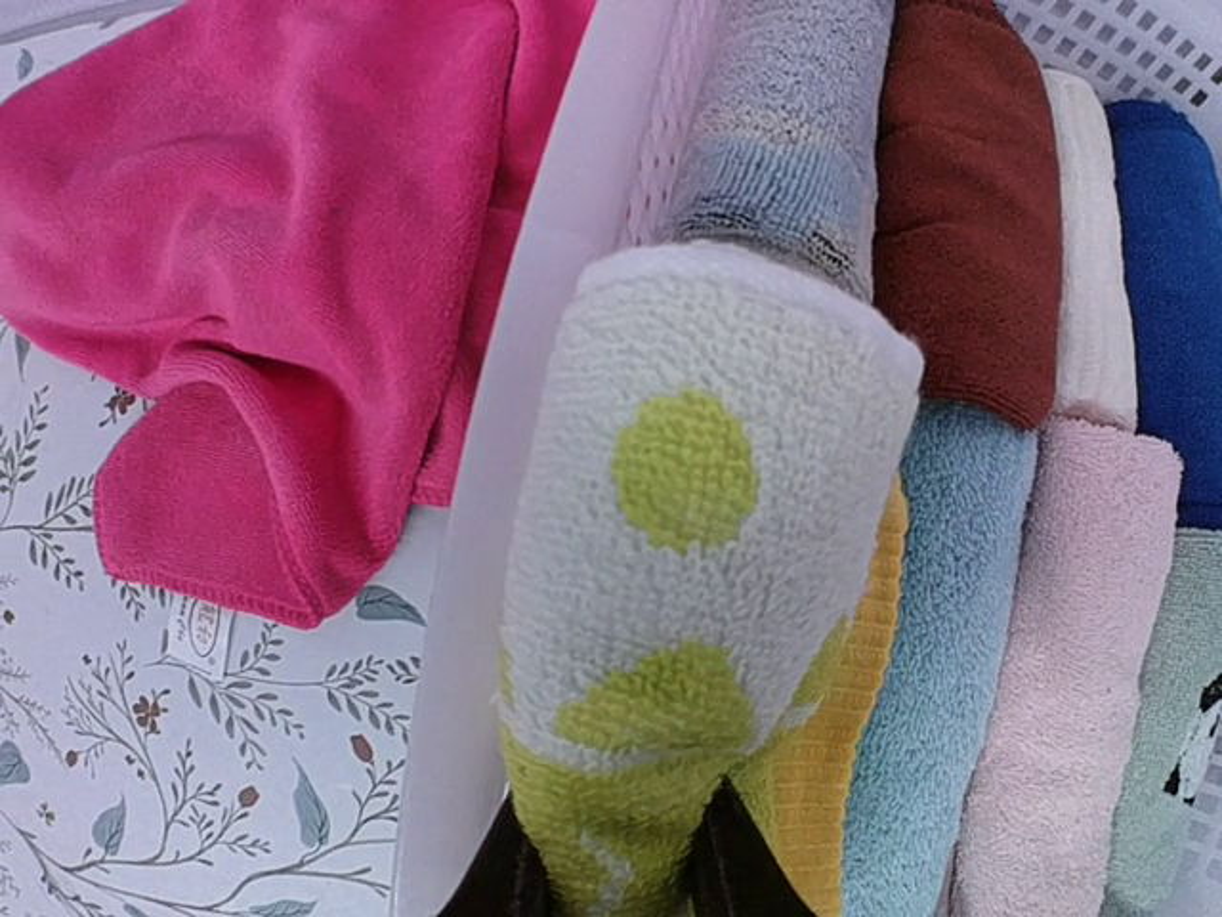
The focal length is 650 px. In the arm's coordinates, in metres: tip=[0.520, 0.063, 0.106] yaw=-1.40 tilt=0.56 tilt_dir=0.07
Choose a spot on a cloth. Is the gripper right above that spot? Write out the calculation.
Cloth: pixel (1100, 516)
Spot straight below the gripper: (623, 788)
Offset right in the image ≈ 0.126 m
Offset up in the image ≈ 0.039 m
Image right, in the arm's axes = (cos(yaw), sin(yaw)) = (cos(-1.40), sin(-1.40)) = (0.170, -0.985)
Image up, in the arm's axes = (-sin(yaw), cos(yaw)) = (0.985, 0.170)
Move = offset right · image right + offset up · image up = 0.126 · (0.170, -0.985) + 0.039 · (0.985, 0.170) = (0.060, -0.117) m
New position = tip + move = (0.520, 0.063) + (0.060, -0.117) = (0.580, -0.054) m
Length of the move = √(0.060² + (-0.117)²) = 0.131 m
Lined up (within 0.02 m)? 0.131 ≥ 0.02, so no
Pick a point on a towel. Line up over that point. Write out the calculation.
Towel: pixel (728, 411)
Spot straight below the gripper: (623, 788)
Offset right in the image ≈ 0.008 m
Offset up in the image ≈ 0.051 m
Image right, in the arm's axes = (cos(yaw), sin(yaw)) = (cos(-1.40), sin(-1.40)) = (0.170, -0.985)
Image up, in the arm's axes = (-sin(yaw), cos(yaw)) = (0.985, 0.170)
Move = offset right · image right + offset up · image up = 0.008 · (0.170, -0.985) + 0.051 · (0.985, 0.170) = (0.052, 0.001) m
New position = tip + move = (0.520, 0.063) + (0.052, 0.001) = (0.572, 0.064) m
Length of the move = √(0.052² + 0.001²) = 0.052 m
Lined up before the move (within 0.02 m)? 0.052 ≥ 0.02, so no
